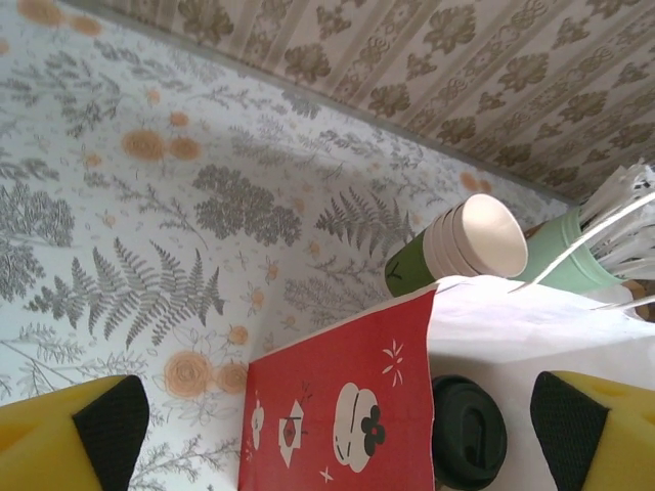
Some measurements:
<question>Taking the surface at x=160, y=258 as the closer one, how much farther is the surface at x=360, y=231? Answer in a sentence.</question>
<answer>From the camera, the surface at x=360, y=231 is more distant than the surface at x=160, y=258 by 13.5 centimetres.</answer>
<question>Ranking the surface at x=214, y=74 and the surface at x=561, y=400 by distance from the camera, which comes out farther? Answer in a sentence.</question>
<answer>Out of the surface at x=214, y=74 and the surface at x=561, y=400, the one further from the camera is the surface at x=214, y=74.</answer>
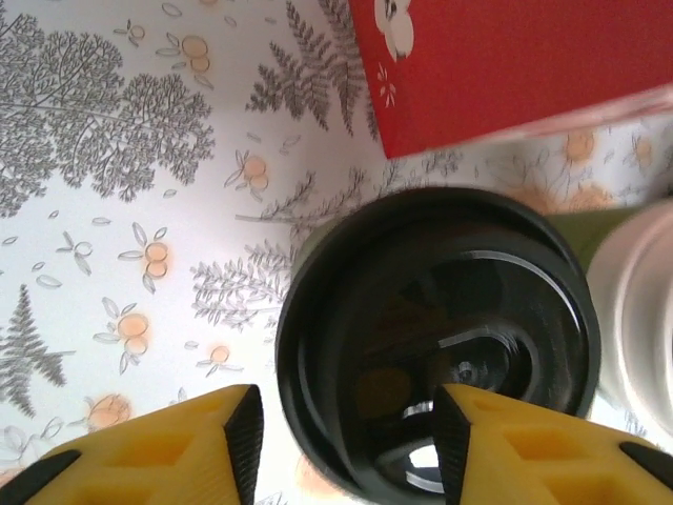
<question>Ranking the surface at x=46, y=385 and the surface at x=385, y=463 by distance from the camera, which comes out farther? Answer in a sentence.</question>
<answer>Out of the surface at x=46, y=385 and the surface at x=385, y=463, the one further from the camera is the surface at x=46, y=385.</answer>
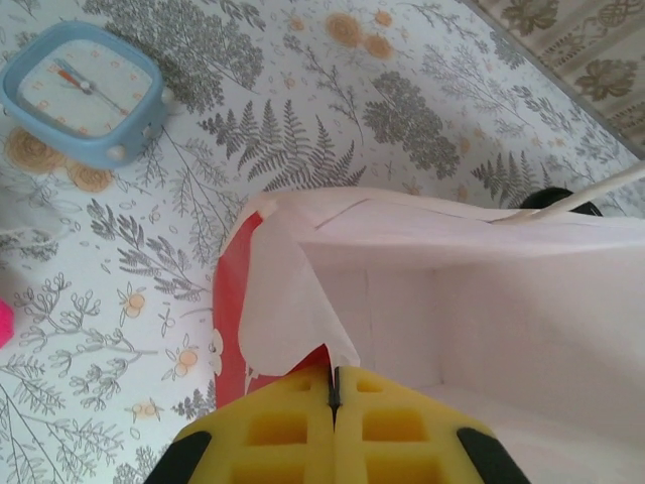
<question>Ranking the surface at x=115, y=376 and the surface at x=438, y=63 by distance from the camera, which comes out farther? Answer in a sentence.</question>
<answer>Out of the surface at x=115, y=376 and the surface at x=438, y=63, the one further from the camera is the surface at x=438, y=63.</answer>
